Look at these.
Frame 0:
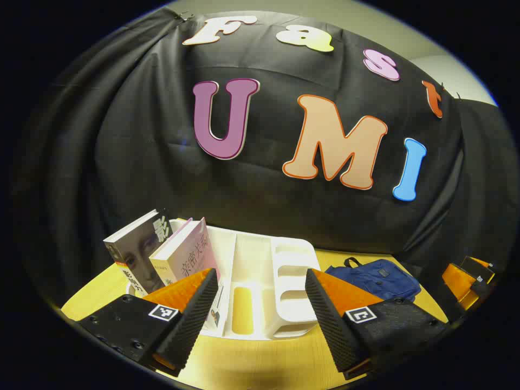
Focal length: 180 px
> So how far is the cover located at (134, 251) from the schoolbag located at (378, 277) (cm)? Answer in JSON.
{"result_cm": 66.4}
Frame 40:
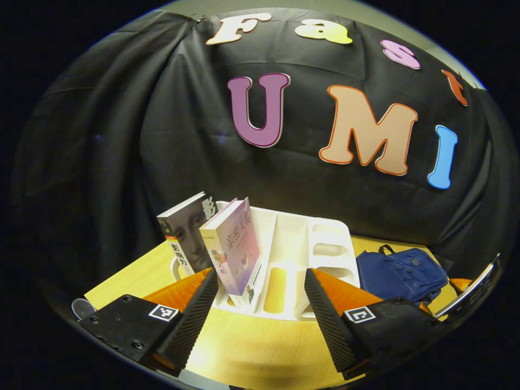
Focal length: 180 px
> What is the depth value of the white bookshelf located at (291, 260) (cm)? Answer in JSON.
{"result_cm": 47.8}
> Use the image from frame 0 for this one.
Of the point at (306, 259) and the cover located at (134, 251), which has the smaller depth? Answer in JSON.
{"result": "cover located at (134, 251)"}
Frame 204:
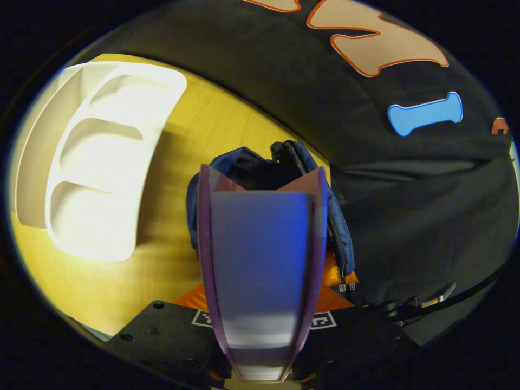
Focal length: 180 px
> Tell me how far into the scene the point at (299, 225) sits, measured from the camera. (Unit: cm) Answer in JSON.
{"result_cm": 5.6}
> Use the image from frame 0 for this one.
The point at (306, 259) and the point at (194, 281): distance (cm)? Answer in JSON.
{"result_cm": 28.9}
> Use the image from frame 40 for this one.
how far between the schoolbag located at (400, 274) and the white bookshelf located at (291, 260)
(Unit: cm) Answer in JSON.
{"result_cm": 37.1}
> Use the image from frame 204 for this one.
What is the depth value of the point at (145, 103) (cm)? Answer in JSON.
{"result_cm": 12.3}
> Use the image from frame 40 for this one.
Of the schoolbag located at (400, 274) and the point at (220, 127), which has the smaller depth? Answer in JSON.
{"result": "schoolbag located at (400, 274)"}
